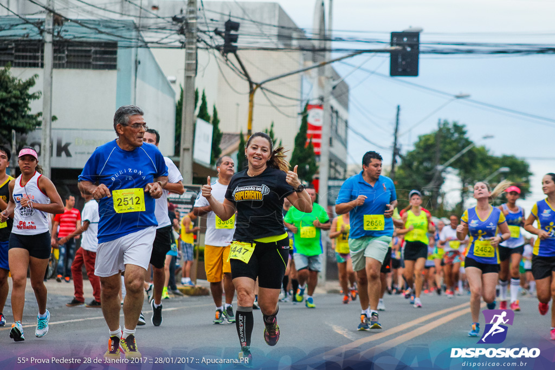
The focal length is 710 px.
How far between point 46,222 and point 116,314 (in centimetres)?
213

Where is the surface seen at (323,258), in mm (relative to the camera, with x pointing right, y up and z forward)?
(1517, -2424, 23516)

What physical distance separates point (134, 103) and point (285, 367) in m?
18.5

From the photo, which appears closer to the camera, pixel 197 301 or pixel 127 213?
pixel 127 213

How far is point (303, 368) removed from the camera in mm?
5539

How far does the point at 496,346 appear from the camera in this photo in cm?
743

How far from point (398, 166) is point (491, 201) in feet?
192

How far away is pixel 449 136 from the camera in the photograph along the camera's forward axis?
222ft

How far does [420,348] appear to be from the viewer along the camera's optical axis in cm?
719

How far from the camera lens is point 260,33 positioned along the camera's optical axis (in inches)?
1515

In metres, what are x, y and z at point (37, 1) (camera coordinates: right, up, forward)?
(-6.34, 4.86, 18.77)

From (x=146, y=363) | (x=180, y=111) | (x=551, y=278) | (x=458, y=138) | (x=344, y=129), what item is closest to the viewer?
(x=146, y=363)

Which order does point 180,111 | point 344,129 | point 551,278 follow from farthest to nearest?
point 344,129 > point 180,111 > point 551,278

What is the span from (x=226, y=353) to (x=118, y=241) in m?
1.51

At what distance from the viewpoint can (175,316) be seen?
10359 mm

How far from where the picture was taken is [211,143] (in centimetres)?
2712

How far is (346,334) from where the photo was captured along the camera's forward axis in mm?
8188

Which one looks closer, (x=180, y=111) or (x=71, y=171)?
(x=71, y=171)

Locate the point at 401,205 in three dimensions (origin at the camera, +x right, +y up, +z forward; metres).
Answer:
(2.01, -0.33, 11.51)

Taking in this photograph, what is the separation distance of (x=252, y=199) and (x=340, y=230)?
8877 millimetres

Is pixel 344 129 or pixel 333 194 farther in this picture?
pixel 344 129

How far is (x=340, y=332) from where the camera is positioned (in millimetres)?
8422

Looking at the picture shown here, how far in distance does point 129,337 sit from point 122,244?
0.75 metres
